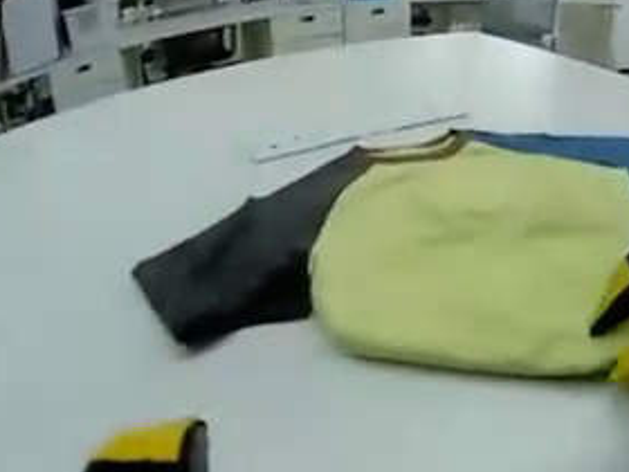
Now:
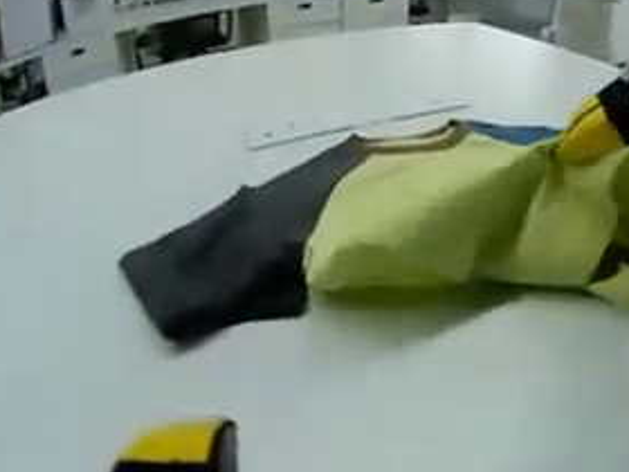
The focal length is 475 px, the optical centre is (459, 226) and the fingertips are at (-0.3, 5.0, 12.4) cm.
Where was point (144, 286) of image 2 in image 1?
[158, 293]
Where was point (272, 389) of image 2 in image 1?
[280, 391]
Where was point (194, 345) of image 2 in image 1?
[204, 348]
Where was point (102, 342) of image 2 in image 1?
[114, 348]
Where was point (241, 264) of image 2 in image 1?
[249, 271]
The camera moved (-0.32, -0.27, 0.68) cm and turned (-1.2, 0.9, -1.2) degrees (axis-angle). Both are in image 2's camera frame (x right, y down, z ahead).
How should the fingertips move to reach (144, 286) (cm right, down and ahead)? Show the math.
Same point in image 1: (158, 293)
Lens distortion: too large to triangulate
Depth ≈ 27.4 cm
Right of the camera ≈ -21.8 cm
Down from the camera ≈ 4.2 cm
From the fingertips = (right, down, depth) - fingertips = (-21.8, 4.2, 27.4) - (-0.3, 5.0, 12.4) = (-21.5, -0.8, 15.0) cm
Is that point where the fingertips would close? no
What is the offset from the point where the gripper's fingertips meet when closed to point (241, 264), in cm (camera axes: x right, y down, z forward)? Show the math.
Same point in image 1: (249, 271)
Lens distortion: too large to triangulate
Depth ≈ 29.8 cm
Right of the camera ≈ -14.8 cm
Down from the camera ≈ 2.6 cm
From the fingertips = (right, down, depth) - fingertips = (-14.8, 2.6, 29.8) - (-0.3, 5.0, 12.4) = (-14.5, -2.4, 17.4) cm
Is that point where the fingertips would close? no
